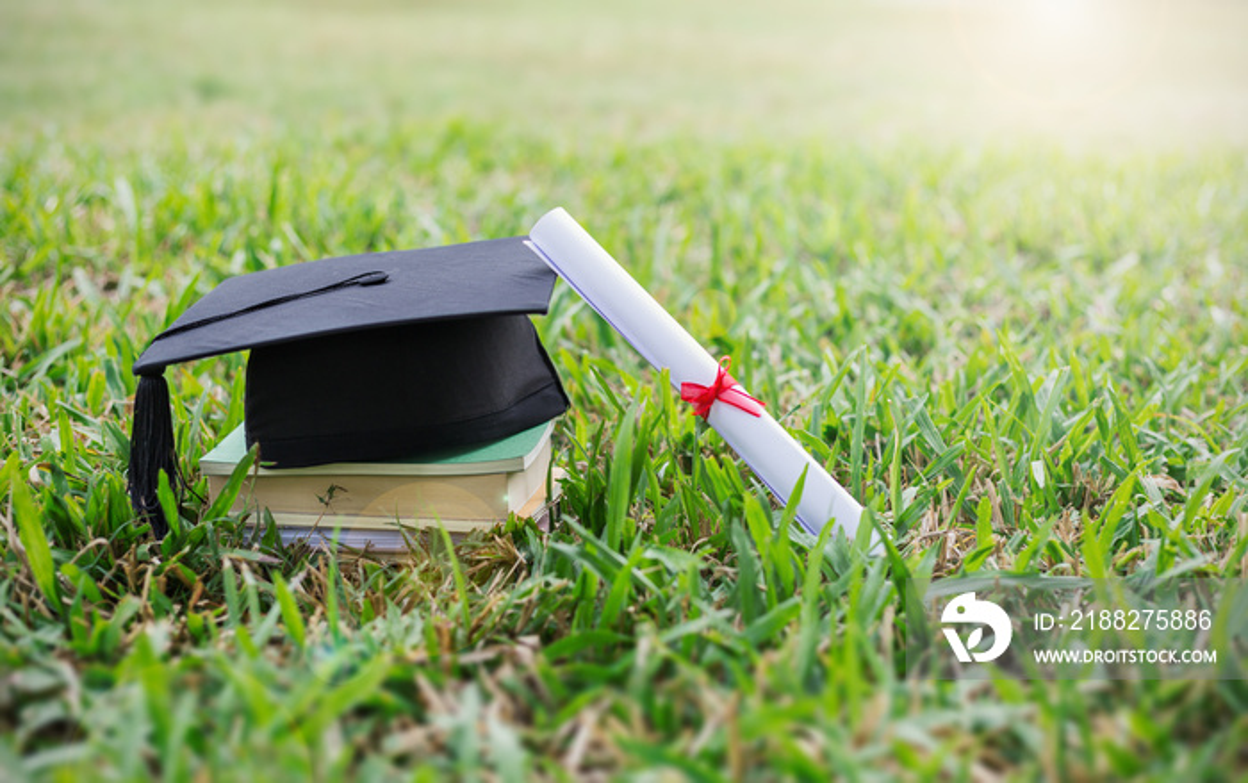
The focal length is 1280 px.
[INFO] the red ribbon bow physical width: 50 mm.
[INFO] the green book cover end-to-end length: 196 mm.
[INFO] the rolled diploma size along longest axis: 258 mm.
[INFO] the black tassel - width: 27 mm.
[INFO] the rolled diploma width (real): 26 mm.
